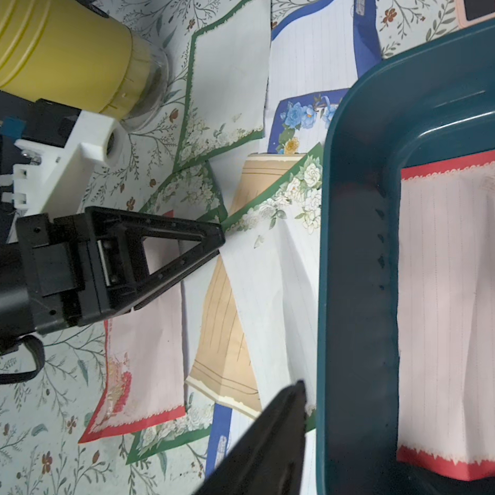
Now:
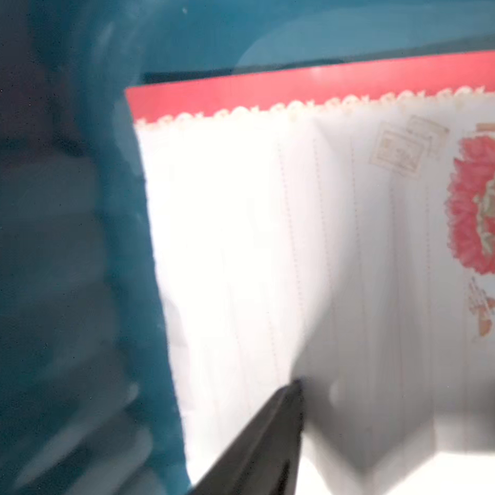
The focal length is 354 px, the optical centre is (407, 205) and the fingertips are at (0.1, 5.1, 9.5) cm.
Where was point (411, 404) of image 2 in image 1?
out of view
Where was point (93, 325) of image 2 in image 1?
[375, 248]
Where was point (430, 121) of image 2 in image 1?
out of view
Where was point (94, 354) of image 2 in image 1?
[374, 259]
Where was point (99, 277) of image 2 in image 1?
[379, 233]
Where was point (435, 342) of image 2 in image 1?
out of view
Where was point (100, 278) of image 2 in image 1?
[379, 233]
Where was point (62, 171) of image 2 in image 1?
[376, 195]
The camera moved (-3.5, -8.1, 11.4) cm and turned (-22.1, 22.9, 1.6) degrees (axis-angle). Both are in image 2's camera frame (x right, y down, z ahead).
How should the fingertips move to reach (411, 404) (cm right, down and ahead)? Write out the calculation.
Match in image 1: out of view, so can't triangulate
Depth by eye ≈ 9.2 cm
Right of the camera ≈ 0.1 cm
Down from the camera ≈ 4.8 cm
Offset = (right, down, depth) − fingertips = (0.1, 4.8, 9.2) − (0.1, 5.1, 9.5) = (0.0, -0.3, -0.3) cm
Between the fingers? yes
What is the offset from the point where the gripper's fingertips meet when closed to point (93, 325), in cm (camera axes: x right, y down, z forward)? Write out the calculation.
Match in image 1: (375, 248)
Lens distortion: small
Corrected for the turn = (375, 248) rotated by (22.1, -22.9, -1.6) degrees = (212, 107)
Disparity in y = 107 − 325 = -218 px
Pixels from centre = 107 − 205 = -98 px
Depth = (focal length × move down − pixels from centre × move ahead) ÷ disparity = (354 × (-8.1) − (-98) × 11.4) ÷ (-218) = (-2867.4 − (-1117.2)) ÷ (-218) = -1750.2 ÷ (-218) = 8.0 cm
Right of the camera = (x − centre x) × depth ÷ focal length = (93 − 407) × 8.0 ÷ 354 = -7.1 cm
Down from the camera = (y − centre y) × depth ÷ focal length = (325 − 205) × 8.0 ÷ 354 = 2.7 cm
Offset = (right, down, depth) − fingertips = (-7.1, 2.7, 8.0) − (0.1, 5.1, 9.5) = (-7.2, -2.4, -1.5) cm
Between the fingers? no
